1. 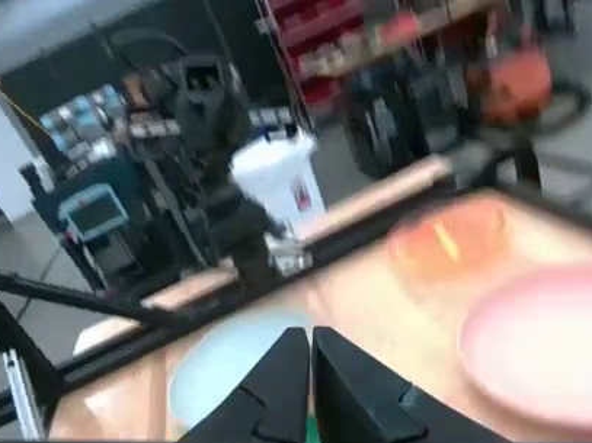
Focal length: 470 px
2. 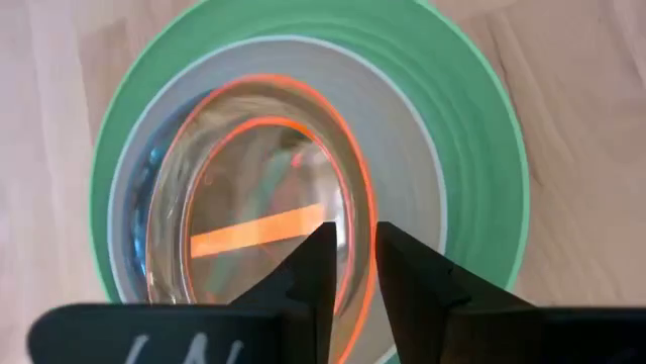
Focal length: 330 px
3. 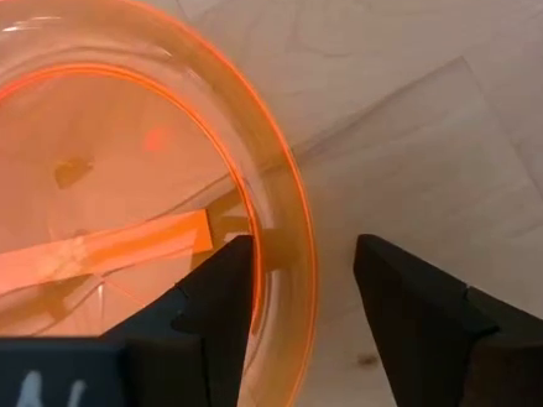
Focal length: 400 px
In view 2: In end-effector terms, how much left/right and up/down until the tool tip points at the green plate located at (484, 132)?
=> 6.9 centimeters right, then 2.5 centimeters up
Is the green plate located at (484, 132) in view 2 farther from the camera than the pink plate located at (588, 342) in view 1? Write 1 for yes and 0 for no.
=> 0
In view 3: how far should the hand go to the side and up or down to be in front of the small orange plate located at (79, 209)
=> 7.0 centimeters left, then 0.5 centimeters up
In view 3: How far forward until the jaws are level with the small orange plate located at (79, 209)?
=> roughly 2.2 centimeters
